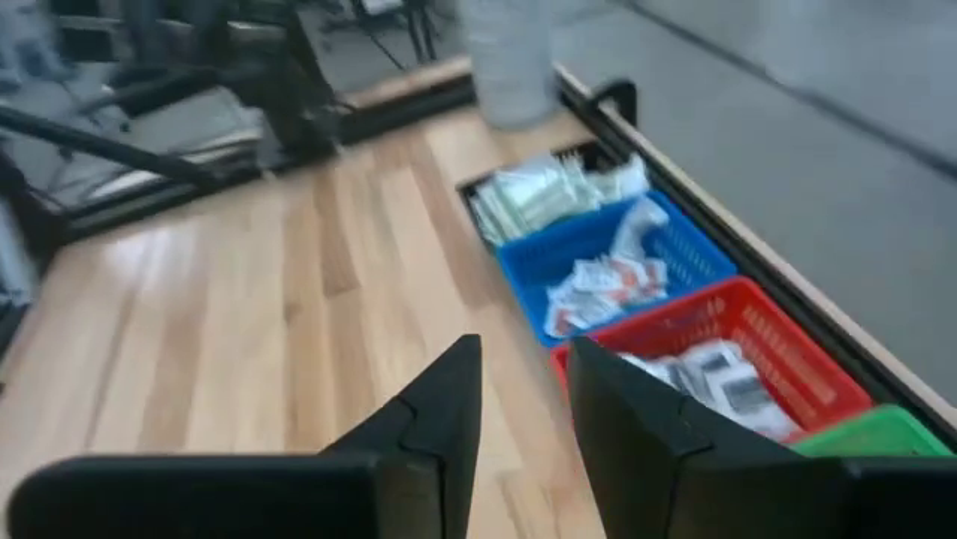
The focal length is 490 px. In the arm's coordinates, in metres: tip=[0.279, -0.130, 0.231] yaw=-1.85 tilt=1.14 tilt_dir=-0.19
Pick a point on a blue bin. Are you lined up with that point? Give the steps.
Blue bin: at (536, 259)
Going straight down, the gripper lands: below the picture
Error right in the picture ≈ -0.004 m
Error up in the picture ≈ 0.242 m
Picture right, in the arm's axes = (cos(yaw), sin(yaw)) = (cos(-1.85), sin(-1.85)) = (-0.276, -0.961)
Picture up, in the arm's axes = (-sin(yaw), cos(yaw)) = (0.961, -0.276)
Move = error right * picture right + error up * picture up = -0.004 * (-0.276, -0.961) + 0.242 * (0.961, -0.276) = (0.234, -0.063) m
New position = tip + move = (0.279, -0.130) + (0.234, -0.063) = (0.513, -0.193) m
Distance to move = sqrt(0.234^2 + (-0.063)^2) = 0.242 m
Lined up (within 0.02 m)? 0.242 >= 0.02, so no
